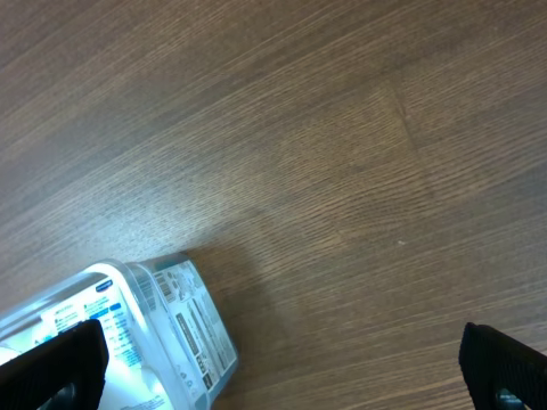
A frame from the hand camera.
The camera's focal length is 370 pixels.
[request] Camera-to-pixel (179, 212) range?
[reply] The image puts pixel (179, 212) at a depth of 32.2 centimetres.
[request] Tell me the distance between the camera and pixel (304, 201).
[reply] Looking through the camera, pixel (304, 201) is about 29.0 centimetres away.
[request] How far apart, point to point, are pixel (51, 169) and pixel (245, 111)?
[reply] A straight line from pixel (51, 169) to pixel (245, 111) would be 20.0 centimetres long.
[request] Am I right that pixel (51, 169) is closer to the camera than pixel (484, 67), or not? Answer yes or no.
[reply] No
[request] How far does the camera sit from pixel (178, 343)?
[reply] The estimated depth of pixel (178, 343) from the camera is 24.9 centimetres.
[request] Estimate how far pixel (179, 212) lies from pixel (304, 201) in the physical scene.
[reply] A straight line from pixel (304, 201) to pixel (179, 212) would be 11.0 centimetres long.
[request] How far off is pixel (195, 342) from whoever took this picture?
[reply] Measured from the camera, pixel (195, 342) is 26.7 centimetres away.
